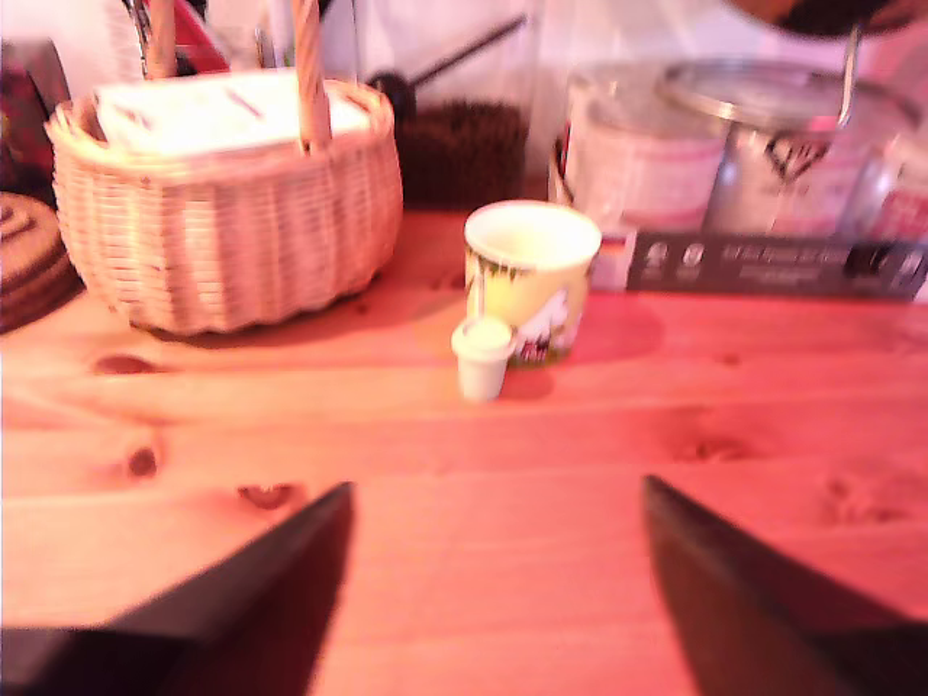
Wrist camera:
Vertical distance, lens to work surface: 10.0 inches
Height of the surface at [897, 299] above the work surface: 0.0 inches
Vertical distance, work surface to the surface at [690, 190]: 3.2 inches
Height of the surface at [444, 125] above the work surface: 2.8 inches
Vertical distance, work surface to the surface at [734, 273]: 0.8 inches
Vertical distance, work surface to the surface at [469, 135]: 2.7 inches
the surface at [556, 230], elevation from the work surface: 2.7 inches
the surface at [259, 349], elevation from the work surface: 0.0 inches
